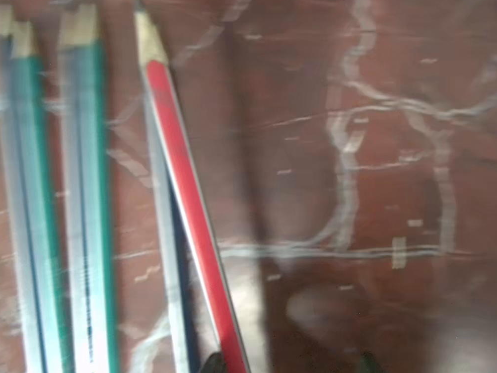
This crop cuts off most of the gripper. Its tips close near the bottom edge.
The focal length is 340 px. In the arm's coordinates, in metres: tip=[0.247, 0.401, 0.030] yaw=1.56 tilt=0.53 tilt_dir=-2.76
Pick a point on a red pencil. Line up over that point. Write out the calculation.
Red pencil: pixel (197, 216)
Spot straight below the gripper: (301, 342)
Offset right in the picture ≈ -0.034 m
Offset up in the picture ≈ 0.040 m
Picture right, in the arm's axes = (cos(yaw), sin(yaw)) = (cos(1.56), sin(1.56)) = (0.011, 1.000)
Picture up, in the arm's axes = (-sin(yaw), cos(yaw)) = (-1.000, 0.011)
Move = offset right * picture right + offset up * picture up = -0.034 * (0.011, 1.000) + 0.040 * (-1.000, 0.011) = (-0.040, -0.034) m
Goal = tip + move = (0.247, 0.401) + (-0.040, -0.034) = (0.207, 0.367) m
Length of the move = sqrt((-0.040)^2 + (-0.034)^2) = 0.052 m
Lined up before the move (within 0.02 m)? 0.052 >= 0.02, so no
